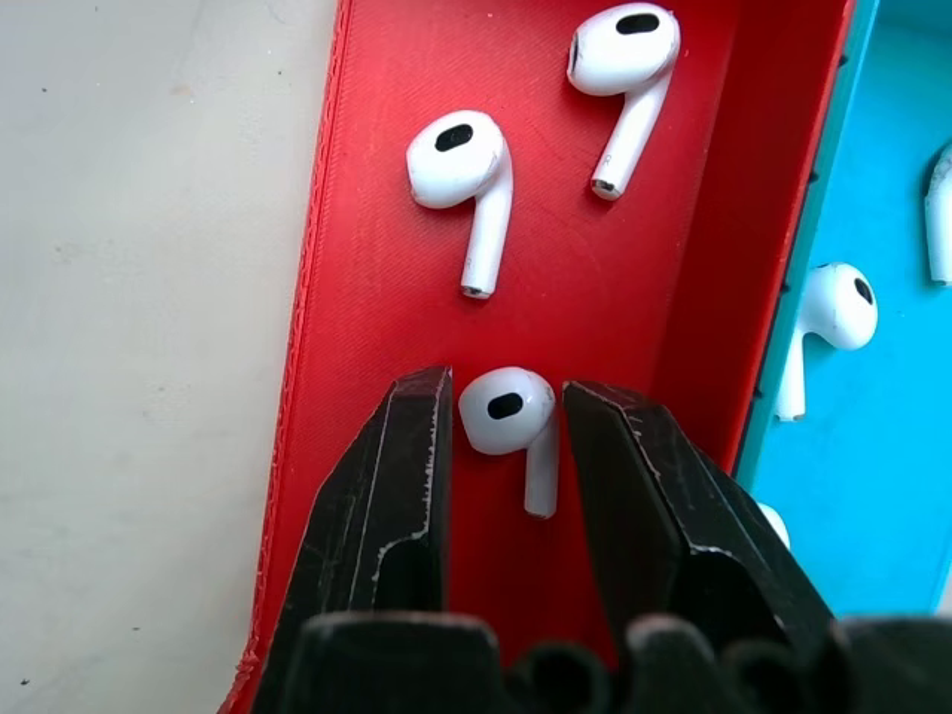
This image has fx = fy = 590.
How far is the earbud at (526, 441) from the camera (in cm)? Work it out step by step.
Physical size ≈ 1.7 cm
Opposite edges: (472, 445), (557, 440)
Apparent size = √((557 − 472)² + (445 − 440)²) = 85 px
Depth = focal length × physical size ÷ apparent size = 590 × 1.7 ÷ 85 = 11.8 cm
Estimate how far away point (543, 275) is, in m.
0.11
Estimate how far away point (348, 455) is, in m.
0.07
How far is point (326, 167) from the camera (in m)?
0.11
